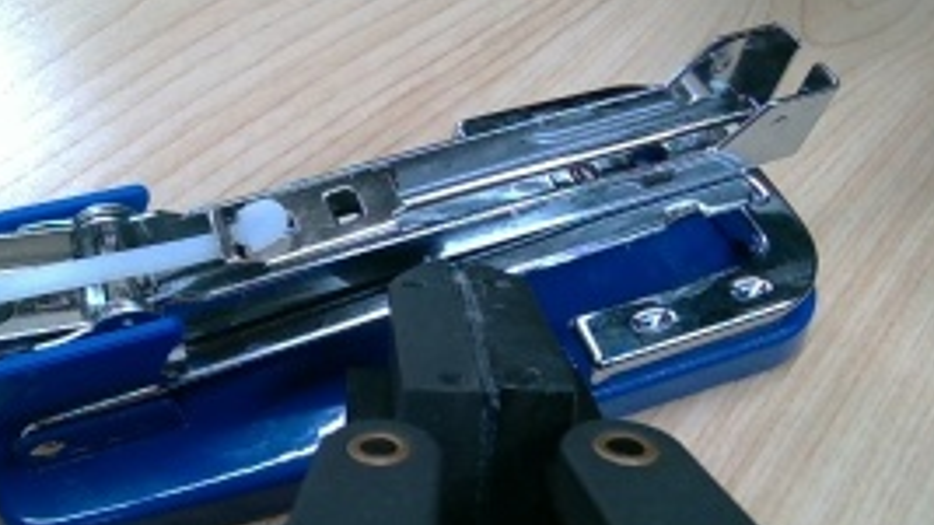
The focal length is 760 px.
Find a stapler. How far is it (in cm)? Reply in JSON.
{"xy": [103, 327], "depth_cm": 9.2}
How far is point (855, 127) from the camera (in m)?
0.163
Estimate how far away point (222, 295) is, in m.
0.097
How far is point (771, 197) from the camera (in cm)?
12.7
